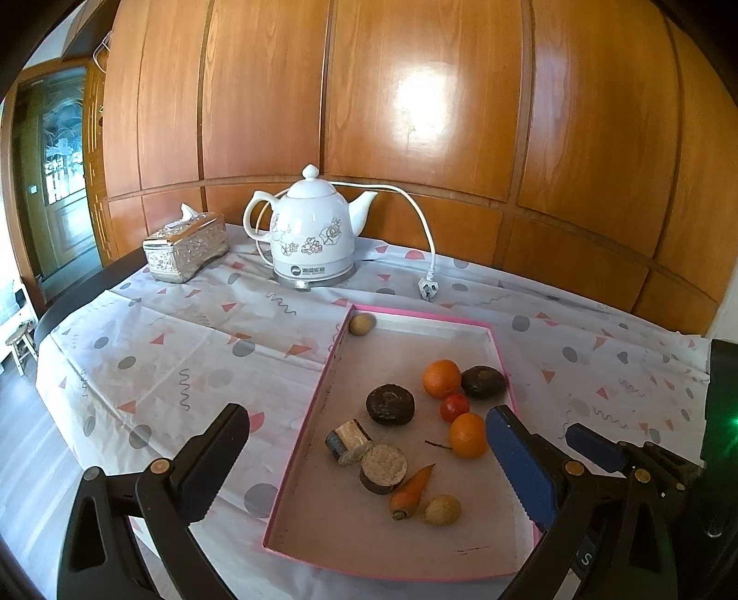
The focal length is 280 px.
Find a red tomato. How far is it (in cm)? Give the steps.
Location: (455, 405)
Edges: (440, 414), (466, 398)
Span in pixels = √((466 - 440)² + (414 - 398)²) = 31 px
Physical span ≈ 2.8 cm
Depth = focal length × physical span / span in pixels = 280 × 2.8 / 31 = 25.3 cm
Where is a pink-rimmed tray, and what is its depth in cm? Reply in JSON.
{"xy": [326, 521], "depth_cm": 17.1}
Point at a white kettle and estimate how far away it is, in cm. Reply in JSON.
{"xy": [313, 232], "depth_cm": 41.4}
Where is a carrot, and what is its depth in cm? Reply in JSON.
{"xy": [403, 503], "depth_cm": 17.0}
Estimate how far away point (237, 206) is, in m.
0.634
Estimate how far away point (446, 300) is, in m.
0.453
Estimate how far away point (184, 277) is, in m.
0.474
